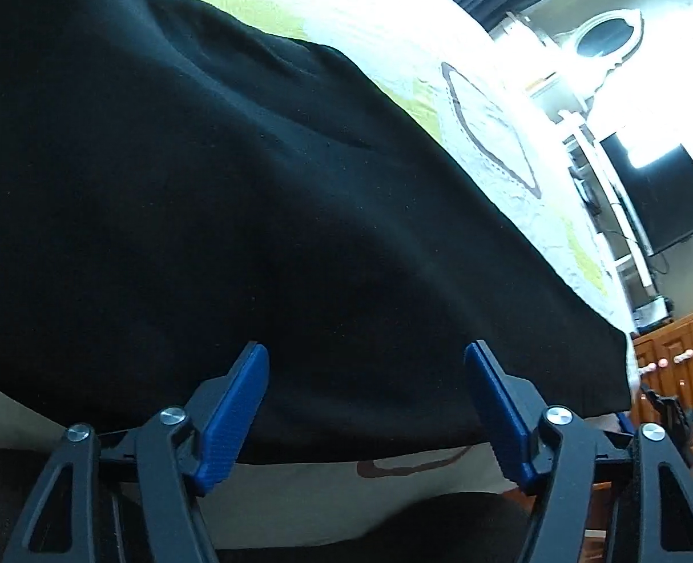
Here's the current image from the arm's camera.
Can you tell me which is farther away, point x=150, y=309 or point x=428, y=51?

point x=428, y=51

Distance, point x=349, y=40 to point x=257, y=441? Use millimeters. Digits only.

326

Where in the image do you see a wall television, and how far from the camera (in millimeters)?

x=663, y=196, 1237 mm

